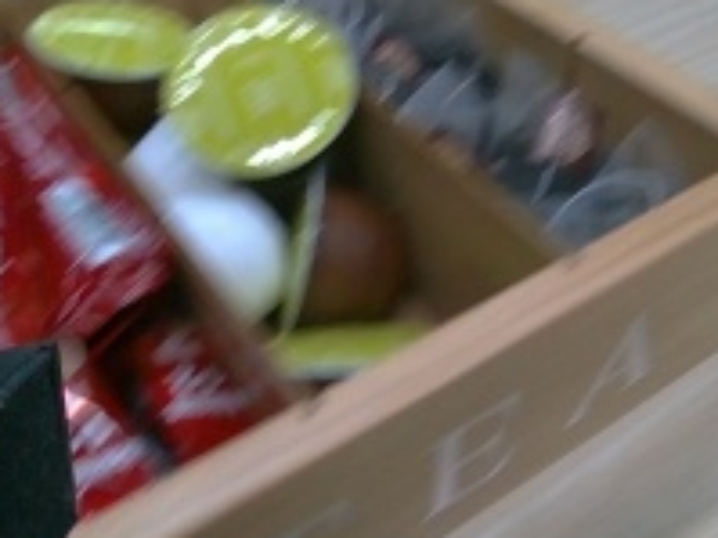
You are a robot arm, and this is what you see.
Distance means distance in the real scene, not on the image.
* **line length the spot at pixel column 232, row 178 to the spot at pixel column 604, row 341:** 115 mm
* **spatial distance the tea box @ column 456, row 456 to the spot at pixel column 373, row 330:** 52 mm
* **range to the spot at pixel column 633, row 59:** 237 mm
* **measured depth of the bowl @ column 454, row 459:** can't see any bowl
